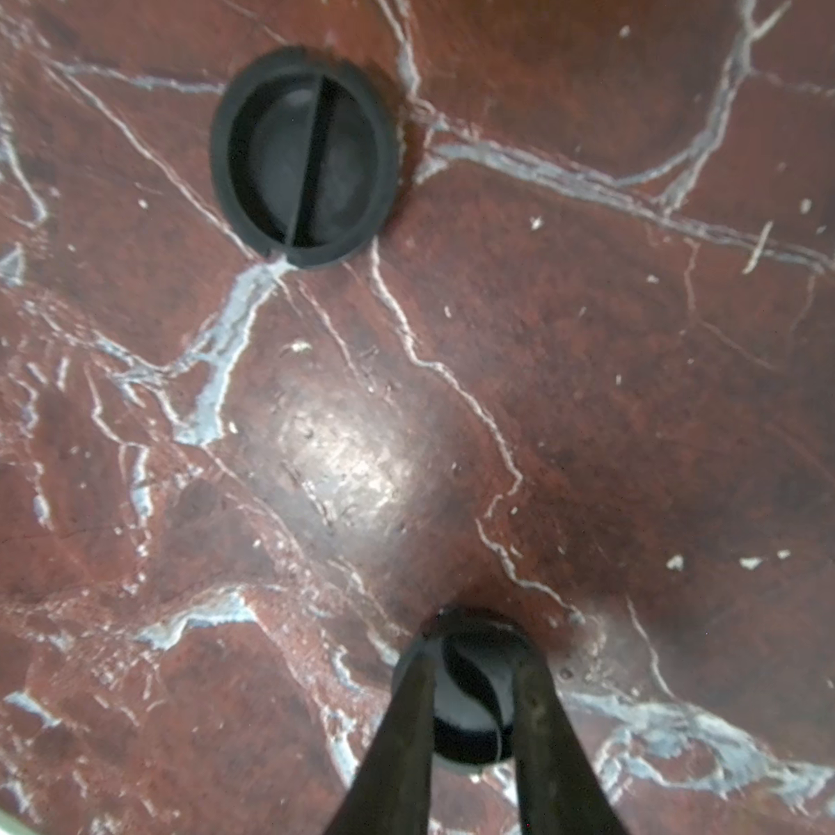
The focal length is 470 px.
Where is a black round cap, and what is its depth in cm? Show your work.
Position in the image: (303, 143)
Opposite edges: (211, 127), (396, 189)
Size in the image = √((396 − 211)² + (189 − 127)²) = 195 px
Actual size ≈ 3.6 cm
Depth = focal length × actual size / size in the image = 470 × 3.6 / 195 = 8.7 cm
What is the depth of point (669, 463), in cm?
9.7
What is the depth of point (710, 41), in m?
0.083
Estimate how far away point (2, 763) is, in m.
0.127
